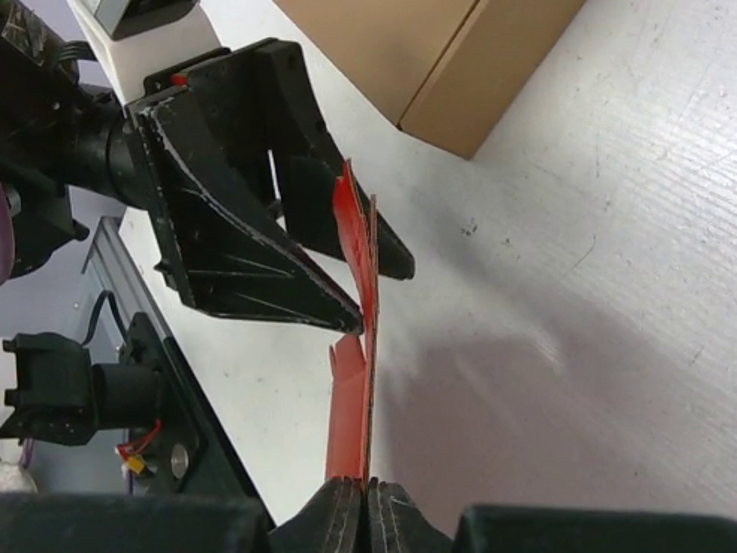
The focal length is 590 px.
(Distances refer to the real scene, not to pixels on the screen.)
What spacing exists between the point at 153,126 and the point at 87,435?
0.395 meters

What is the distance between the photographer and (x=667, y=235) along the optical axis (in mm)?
257

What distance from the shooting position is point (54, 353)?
507 mm

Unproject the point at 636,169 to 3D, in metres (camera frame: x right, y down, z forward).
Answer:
(0.123, -0.049, 0.269)

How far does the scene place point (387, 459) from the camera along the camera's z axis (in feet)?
1.187

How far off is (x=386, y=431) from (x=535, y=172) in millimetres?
178

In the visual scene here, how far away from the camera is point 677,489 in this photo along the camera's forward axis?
24.3 cm

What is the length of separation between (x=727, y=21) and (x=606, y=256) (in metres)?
0.112

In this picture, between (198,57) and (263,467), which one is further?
(263,467)

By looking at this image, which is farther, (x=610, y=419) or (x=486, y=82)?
(x=486, y=82)

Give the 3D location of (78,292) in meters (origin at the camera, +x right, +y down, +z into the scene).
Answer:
(-0.399, 0.022, 0.804)

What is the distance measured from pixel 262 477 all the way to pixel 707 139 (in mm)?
370

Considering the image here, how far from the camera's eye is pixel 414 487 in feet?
1.126

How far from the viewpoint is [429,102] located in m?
0.294

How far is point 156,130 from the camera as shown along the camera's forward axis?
8.36 inches

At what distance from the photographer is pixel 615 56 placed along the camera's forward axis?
28.2 cm

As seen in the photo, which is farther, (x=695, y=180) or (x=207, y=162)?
(x=695, y=180)

